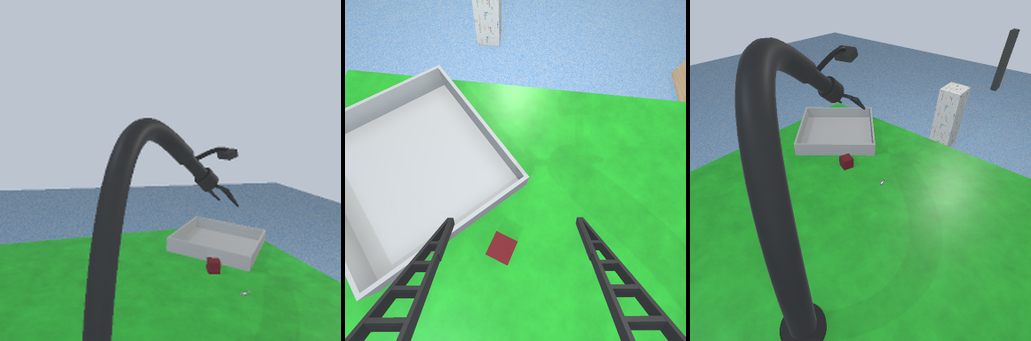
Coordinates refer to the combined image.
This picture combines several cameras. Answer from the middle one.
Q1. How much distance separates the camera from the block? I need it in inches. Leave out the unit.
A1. 11.9

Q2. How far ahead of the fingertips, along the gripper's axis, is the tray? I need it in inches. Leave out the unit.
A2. 8.6

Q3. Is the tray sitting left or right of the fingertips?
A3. left

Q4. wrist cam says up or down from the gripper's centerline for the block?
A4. down

